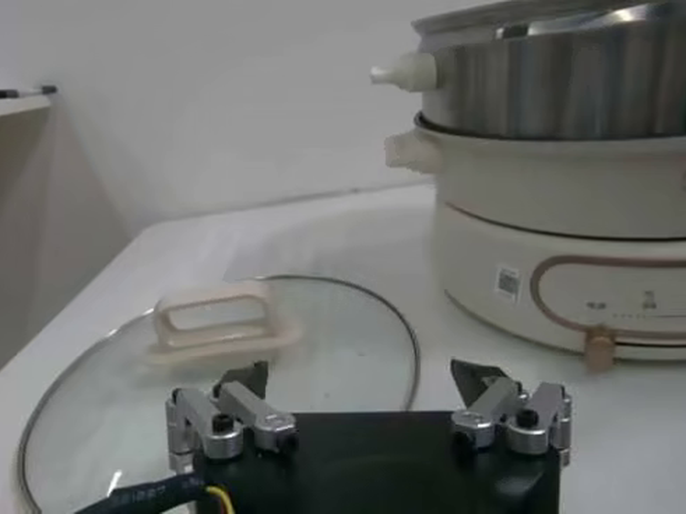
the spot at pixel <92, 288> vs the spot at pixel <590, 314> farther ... The spot at pixel <92, 288>
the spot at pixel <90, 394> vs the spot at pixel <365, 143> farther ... The spot at pixel <365, 143>
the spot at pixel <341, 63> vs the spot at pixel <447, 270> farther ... The spot at pixel <341, 63>
